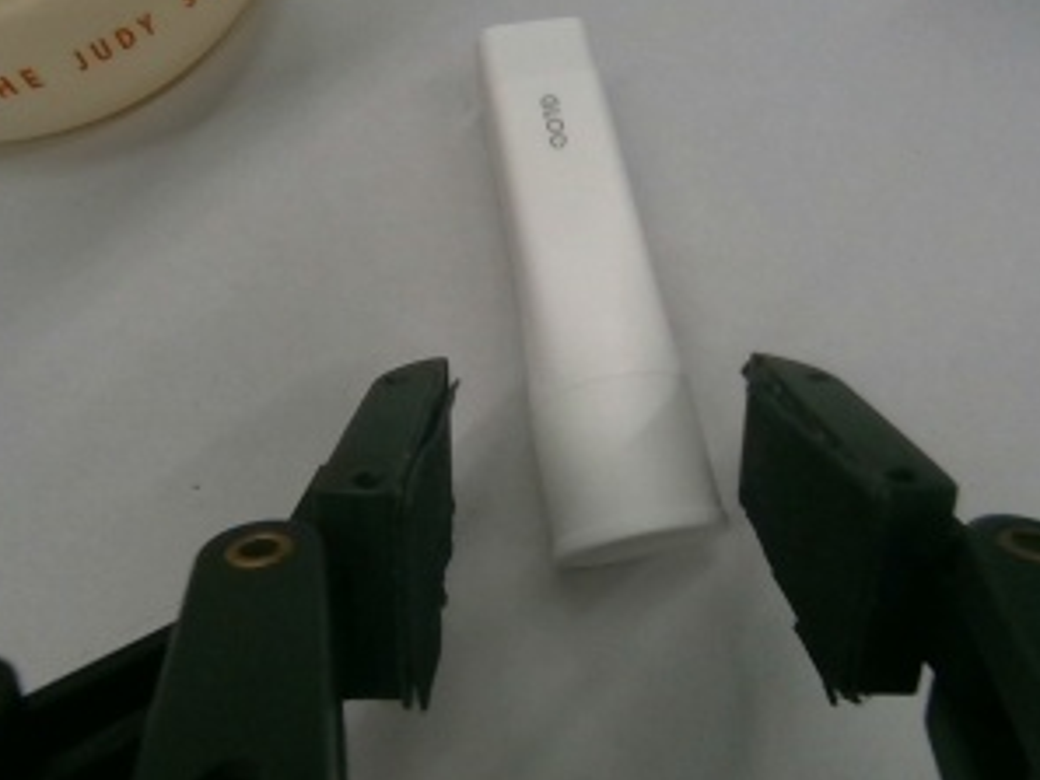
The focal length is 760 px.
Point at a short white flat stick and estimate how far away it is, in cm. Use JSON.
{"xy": [597, 285], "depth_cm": 10.9}
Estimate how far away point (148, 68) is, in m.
0.13
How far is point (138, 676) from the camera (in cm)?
6.5
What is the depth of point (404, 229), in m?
0.14
